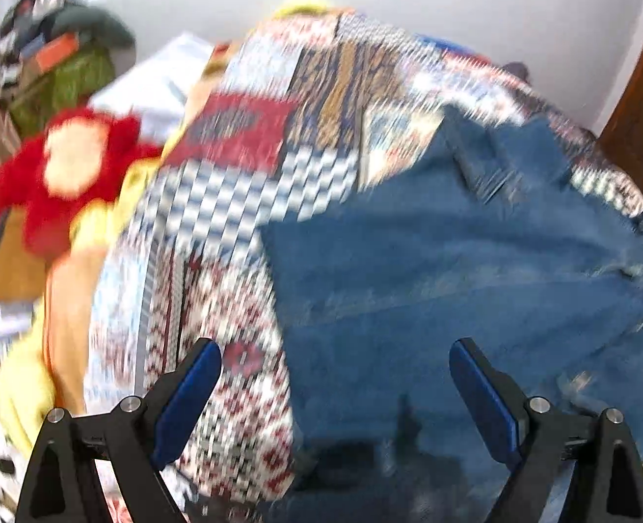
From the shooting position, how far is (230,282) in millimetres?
279

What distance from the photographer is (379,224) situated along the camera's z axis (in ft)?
0.87

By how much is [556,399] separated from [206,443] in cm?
27.8

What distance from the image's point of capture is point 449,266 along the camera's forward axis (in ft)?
0.78

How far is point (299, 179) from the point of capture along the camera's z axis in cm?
33.1

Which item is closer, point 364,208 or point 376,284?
point 376,284

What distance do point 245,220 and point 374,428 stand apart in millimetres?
227

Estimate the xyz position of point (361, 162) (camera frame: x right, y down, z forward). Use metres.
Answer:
(0.045, -0.115, 0.336)

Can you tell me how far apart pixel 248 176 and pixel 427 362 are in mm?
255

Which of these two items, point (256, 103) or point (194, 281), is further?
point (256, 103)

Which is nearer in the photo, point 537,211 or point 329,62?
point 537,211

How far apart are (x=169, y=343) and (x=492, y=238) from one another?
0.997ft

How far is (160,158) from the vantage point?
1.339ft

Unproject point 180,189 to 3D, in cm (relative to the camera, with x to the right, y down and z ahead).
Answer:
(-14.6, -7.3, 28.3)

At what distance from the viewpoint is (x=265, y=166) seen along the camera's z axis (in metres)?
0.32

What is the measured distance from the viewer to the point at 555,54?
102.0 cm

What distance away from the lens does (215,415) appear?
21.8 centimetres
